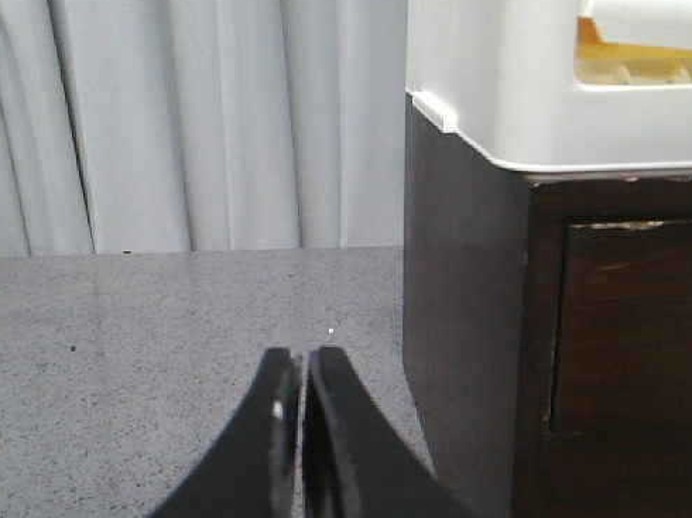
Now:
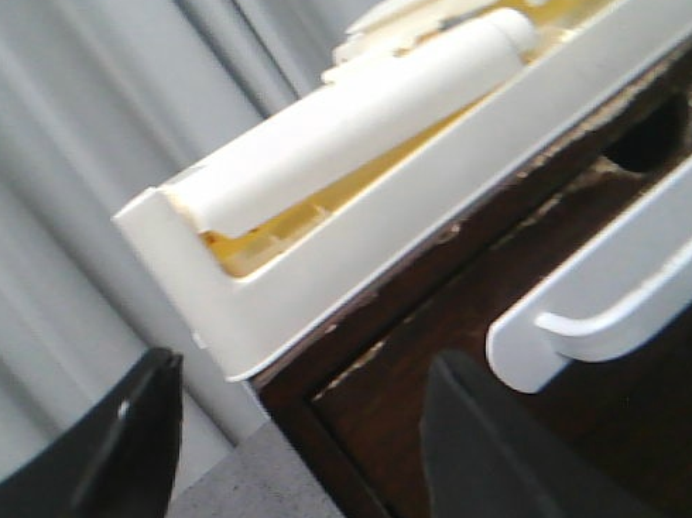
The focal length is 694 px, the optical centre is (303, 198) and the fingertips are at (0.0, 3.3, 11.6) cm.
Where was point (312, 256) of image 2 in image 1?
[653, 107]
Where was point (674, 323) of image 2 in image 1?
out of view
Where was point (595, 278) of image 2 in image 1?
out of view
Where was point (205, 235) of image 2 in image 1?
[584, 20]
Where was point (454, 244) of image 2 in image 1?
out of view
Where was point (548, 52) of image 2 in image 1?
out of view
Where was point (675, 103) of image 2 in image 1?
out of view
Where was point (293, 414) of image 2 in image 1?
[546, 224]
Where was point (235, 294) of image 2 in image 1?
[568, 92]
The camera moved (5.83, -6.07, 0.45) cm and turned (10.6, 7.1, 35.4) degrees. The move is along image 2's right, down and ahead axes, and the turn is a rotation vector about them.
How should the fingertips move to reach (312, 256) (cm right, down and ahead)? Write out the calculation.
In image 1: (653, 107)
Lens distortion: small
Corrected for the turn = (653, 107) rotated by (-10.6, -7.1, -35.4) degrees = (477, 82)
Disparity in y = 82 − 256 = -174 px
Pixels from centre = 82 − 198 = -116 px
Depth = (focal length × move down − pixels from centre × move ahead) ÷ disparity = (694 × (-6.07) − (-116) × 0.45) ÷ (-174) = (-4212.58 − (-52.2)) ÷ (-174) = -4160.38 ÷ (-174) = 23.9 cm
Right of the camera = (x − centre x) × depth ÷ focal length = (312 − 303) × 23.9 ÷ 694 = 0.3 cm
Down from the camera = (y − centre y) × depth ÷ focal length = (256 − 198) × 23.9 ÷ 694 = 2.0 cm
Offset = (right, down, depth) − fingertips = (0.3, 2.0, 23.9) − (0.0, 3.3, 11.6) = (0.3, -1.3, 12.3) cm
Would the fingertips close on that exact spot? no
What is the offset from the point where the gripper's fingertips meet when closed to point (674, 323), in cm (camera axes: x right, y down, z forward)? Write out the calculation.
In image 1: out of view, so can't triangulate
Estimated depth ≈ 26.2 cm
Right of the camera ≈ 13.8 cm
Down from the camera ≈ 4.7 cm
Offset = (right, down, depth) − fingertips = (13.8, 4.7, 26.2) − (0.0, 3.3, 11.6) = (13.8, 1.4, 14.6) cm
Would the fingertips close on that exact spot? no
